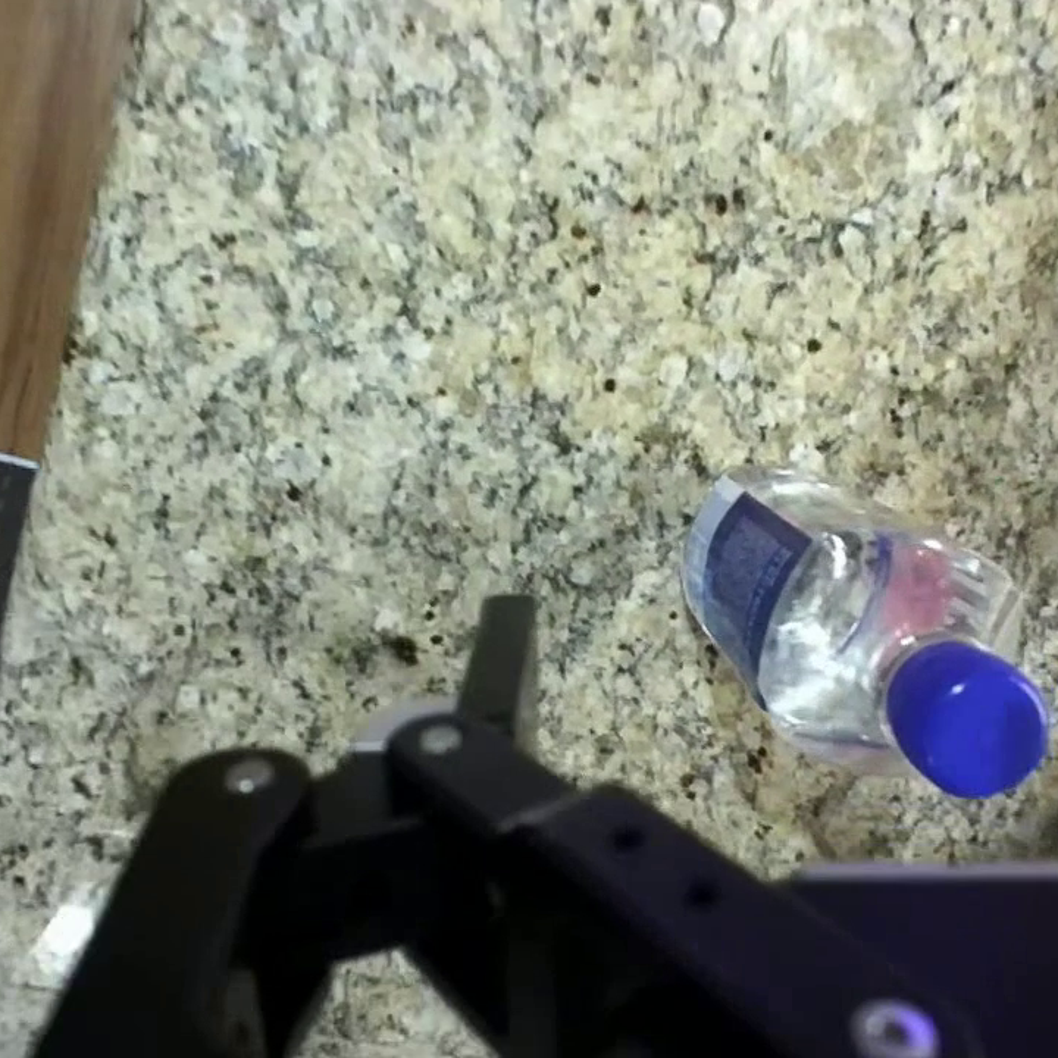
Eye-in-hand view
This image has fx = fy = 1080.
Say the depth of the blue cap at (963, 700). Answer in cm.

22.4 centimeters.

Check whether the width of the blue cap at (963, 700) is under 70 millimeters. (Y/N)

Y.

